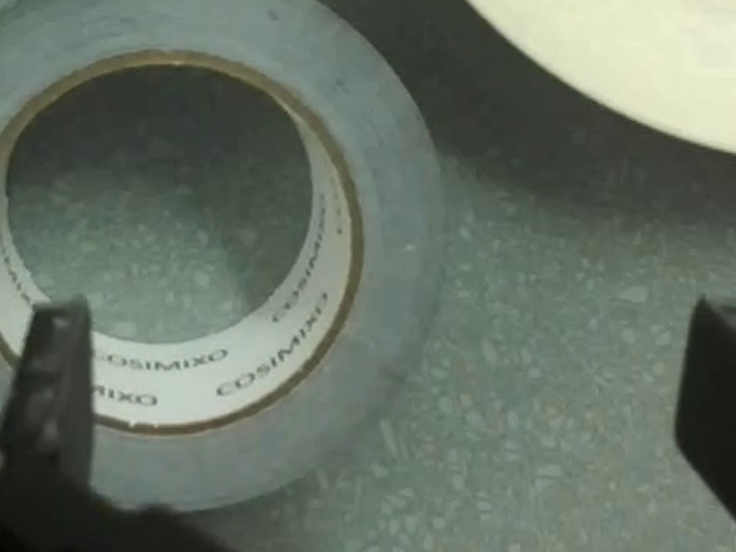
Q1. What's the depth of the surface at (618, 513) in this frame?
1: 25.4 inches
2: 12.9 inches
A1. 2

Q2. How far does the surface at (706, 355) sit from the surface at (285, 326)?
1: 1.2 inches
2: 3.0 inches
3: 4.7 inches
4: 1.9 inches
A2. 3

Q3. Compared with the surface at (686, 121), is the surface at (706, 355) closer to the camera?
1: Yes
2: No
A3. 1

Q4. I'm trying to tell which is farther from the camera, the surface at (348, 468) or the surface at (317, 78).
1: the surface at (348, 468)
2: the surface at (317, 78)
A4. 1

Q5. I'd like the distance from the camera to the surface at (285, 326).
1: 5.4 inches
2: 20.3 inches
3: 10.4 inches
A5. 3

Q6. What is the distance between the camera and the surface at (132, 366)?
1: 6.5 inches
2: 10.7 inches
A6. 2

